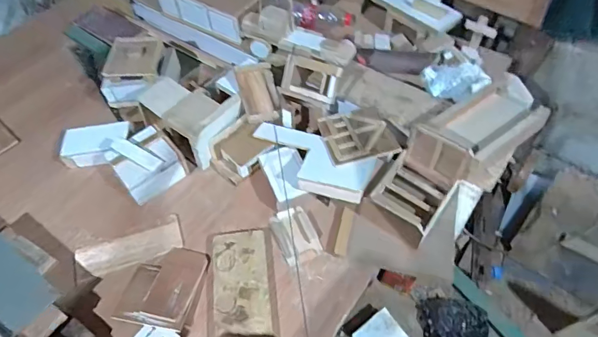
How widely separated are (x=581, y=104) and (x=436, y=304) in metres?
0.800

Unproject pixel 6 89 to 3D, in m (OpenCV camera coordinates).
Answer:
(-0.714, -0.193, 1.007)

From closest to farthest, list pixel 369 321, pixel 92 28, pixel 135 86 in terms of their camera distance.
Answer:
1. pixel 135 86
2. pixel 92 28
3. pixel 369 321

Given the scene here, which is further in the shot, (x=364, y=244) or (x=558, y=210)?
(x=558, y=210)

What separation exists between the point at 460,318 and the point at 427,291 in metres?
0.133

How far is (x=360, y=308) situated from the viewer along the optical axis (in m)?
1.433

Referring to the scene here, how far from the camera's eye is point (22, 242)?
784mm

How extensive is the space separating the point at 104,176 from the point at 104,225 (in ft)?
0.418

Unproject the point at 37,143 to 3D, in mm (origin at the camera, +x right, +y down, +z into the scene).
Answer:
(-592, -57, 931)

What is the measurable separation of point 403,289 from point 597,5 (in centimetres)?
99.5

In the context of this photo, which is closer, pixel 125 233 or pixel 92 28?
pixel 125 233

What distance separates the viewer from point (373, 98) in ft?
2.910

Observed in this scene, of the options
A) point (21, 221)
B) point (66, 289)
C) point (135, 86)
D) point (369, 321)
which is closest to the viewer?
point (66, 289)

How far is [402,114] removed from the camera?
2.829 ft

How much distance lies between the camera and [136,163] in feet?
2.605

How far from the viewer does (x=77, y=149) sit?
0.870 meters

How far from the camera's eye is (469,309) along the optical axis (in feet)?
4.531

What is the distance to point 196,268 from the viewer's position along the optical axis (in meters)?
0.737

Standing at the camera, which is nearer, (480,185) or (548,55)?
(480,185)

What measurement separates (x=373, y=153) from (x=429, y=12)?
1.675 ft

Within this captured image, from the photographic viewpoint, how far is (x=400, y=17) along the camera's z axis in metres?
1.089

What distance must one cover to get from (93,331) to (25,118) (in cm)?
57.1

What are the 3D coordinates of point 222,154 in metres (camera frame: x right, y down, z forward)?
(-0.162, -0.029, 0.869)
